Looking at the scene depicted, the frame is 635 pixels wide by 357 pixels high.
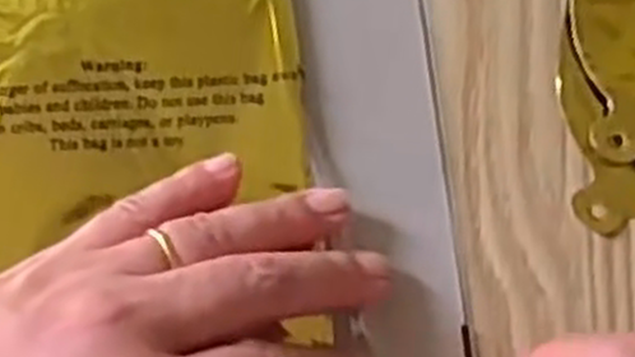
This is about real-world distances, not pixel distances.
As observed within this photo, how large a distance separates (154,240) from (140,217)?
1.3 centimetres

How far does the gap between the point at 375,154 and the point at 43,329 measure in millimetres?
123

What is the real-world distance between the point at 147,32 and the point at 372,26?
0.072 meters

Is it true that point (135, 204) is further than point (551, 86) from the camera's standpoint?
No

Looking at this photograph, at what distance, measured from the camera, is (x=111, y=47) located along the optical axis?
0.303 metres

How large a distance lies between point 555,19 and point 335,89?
7.7 centimetres

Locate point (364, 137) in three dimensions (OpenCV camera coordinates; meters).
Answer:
(0.014, -0.013, 0.313)

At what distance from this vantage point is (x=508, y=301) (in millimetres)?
308

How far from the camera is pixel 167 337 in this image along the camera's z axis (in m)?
0.237

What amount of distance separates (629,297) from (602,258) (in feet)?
0.045

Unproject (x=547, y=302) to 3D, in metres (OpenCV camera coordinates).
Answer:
(0.067, 0.037, 0.309)

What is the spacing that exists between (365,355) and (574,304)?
68mm

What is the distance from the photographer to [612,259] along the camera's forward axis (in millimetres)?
316

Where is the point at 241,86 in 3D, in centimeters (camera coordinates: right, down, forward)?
(-2.4, -2.9, 31.0)

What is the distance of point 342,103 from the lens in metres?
0.314

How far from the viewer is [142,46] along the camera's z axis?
1.001 feet

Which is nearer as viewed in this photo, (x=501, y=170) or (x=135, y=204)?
(x=135, y=204)

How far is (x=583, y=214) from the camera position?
31.9 centimetres

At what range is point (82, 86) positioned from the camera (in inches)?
11.72

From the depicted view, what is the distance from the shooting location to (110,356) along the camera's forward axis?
0.743 ft
